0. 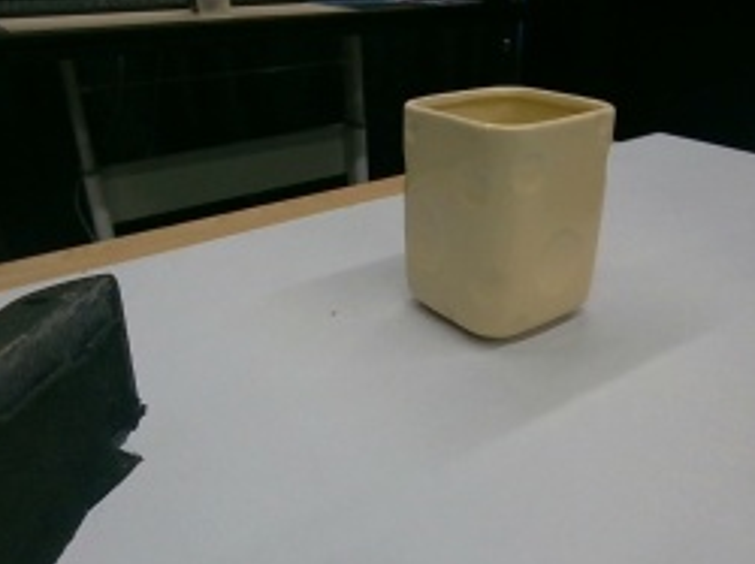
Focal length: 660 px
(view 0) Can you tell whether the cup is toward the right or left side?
right

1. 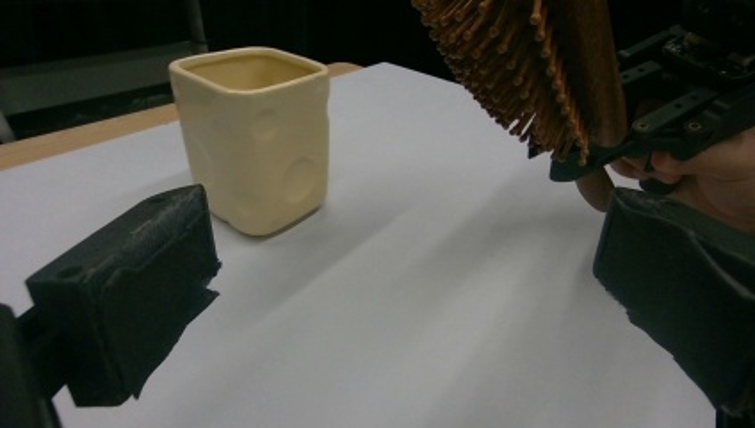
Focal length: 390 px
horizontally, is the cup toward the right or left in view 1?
left

